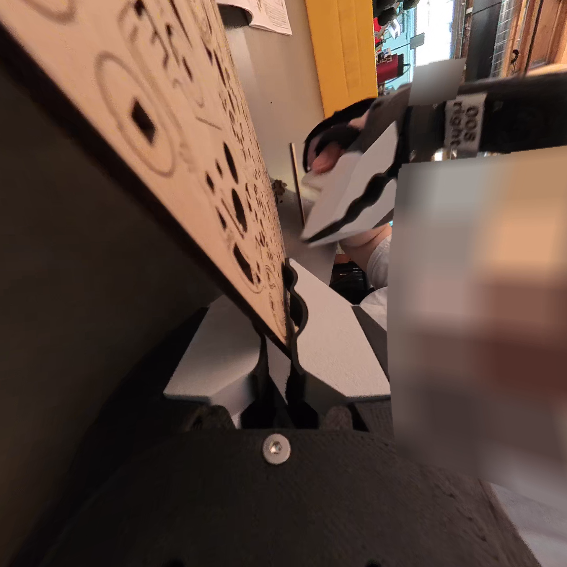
Question: If I'm looking through this camera, how far away is the spot at pixel (195,338)? Answer in a sentence.
Answer: From the lens, the spot at pixel (195,338) is about 8.2 centimetres away.

Question: how far away is the spot at pixel (207,445) from the camera in this shot
Answer in a sentence.
Answer: As far as I can tell, the spot at pixel (207,445) is 5.1 centimetres from the camera.

Question: i need the depth for the spot at pixel (250,379)
Answer in a sentence.
Answer: The spot at pixel (250,379) lies at roughly 7.0 centimetres from the camera.

Question: From where this photo was taken, how far away is the spot at pixel (381,67)? Answer in a sentence.
Answer: As far as I can tell, the spot at pixel (381,67) is 77.6 centimetres from the camera.

